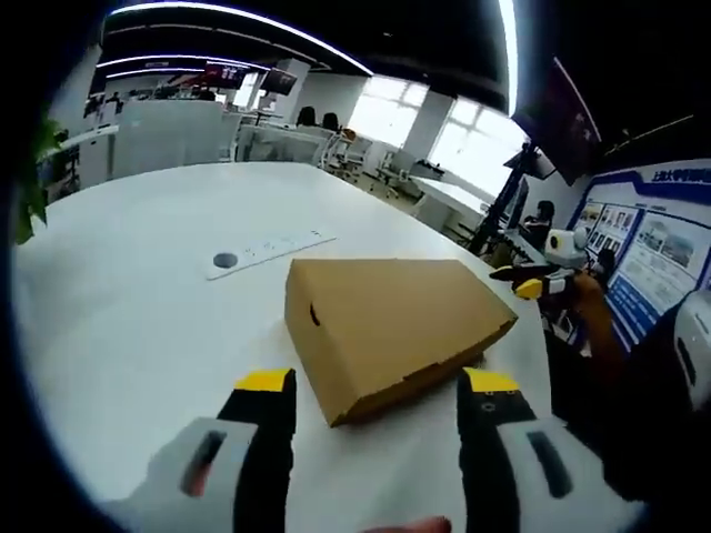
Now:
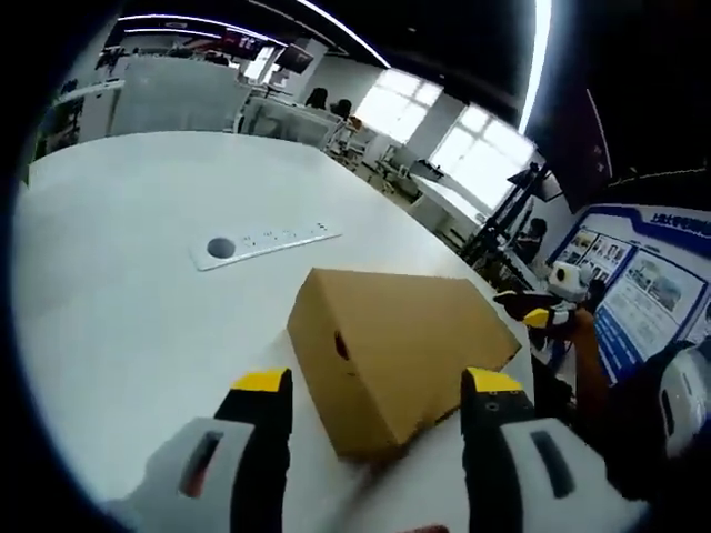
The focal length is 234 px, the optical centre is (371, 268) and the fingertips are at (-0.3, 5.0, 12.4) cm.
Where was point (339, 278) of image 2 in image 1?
[321, 266]
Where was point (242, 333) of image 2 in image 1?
[245, 326]
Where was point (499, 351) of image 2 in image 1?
[491, 323]
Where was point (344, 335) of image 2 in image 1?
[318, 310]
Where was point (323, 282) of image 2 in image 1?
[306, 271]
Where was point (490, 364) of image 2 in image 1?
[481, 336]
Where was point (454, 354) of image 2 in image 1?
[442, 331]
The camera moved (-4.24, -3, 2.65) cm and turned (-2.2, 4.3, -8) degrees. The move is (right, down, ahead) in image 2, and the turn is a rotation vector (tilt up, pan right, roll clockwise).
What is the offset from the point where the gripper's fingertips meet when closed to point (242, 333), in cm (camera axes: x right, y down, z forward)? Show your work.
Same point in image 1: (245, 326)
Lens distortion: too large to triangulate
Depth ≈ 20.3 cm
Right of the camera ≈ -13.0 cm
Down from the camera ≈ 6.5 cm
Offset = (right, down, depth) - fingertips = (-13.0, 6.5, 20.3) - (-0.3, 5.0, 12.4) = (-12.7, 1.5, 7.9) cm
Between the fingers? no
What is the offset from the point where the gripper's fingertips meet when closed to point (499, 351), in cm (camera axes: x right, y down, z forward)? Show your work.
Same point in image 1: (491, 323)
Lens distortion: too large to triangulate
Depth ≈ 25.8 cm
Right of the camera ≈ 16.6 cm
Down from the camera ≈ 10.8 cm
Offset = (right, down, depth) - fingertips = (16.6, 10.8, 25.8) - (-0.3, 5.0, 12.4) = (16.9, 5.8, 13.4) cm
Between the fingers? no
